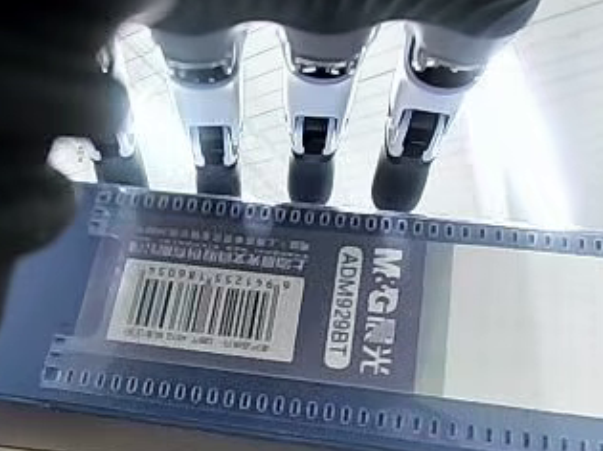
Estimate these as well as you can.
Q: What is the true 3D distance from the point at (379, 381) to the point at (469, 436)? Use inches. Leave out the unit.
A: 0.7
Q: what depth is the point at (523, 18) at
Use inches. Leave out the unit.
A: 3.9
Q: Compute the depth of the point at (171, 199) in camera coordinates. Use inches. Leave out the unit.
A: 5.2
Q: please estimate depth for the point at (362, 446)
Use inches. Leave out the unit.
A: 4.4
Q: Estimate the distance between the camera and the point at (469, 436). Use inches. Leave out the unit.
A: 4.4
